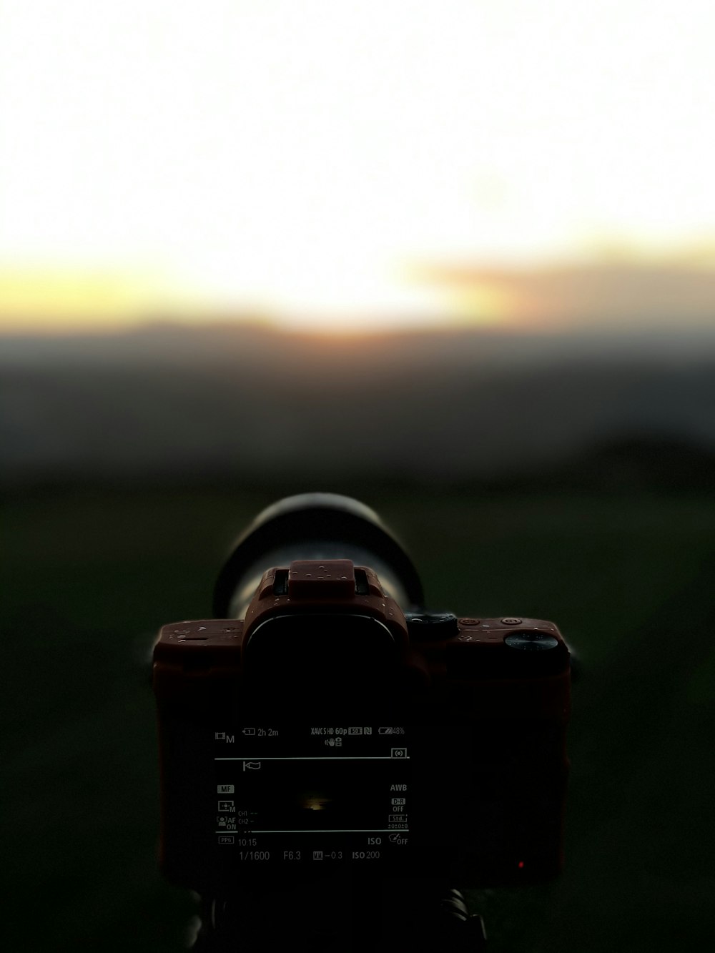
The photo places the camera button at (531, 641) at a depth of 43.3 centimeters.
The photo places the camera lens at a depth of 59.2 centimeters.
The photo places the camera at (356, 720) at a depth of 42.3 centimeters.
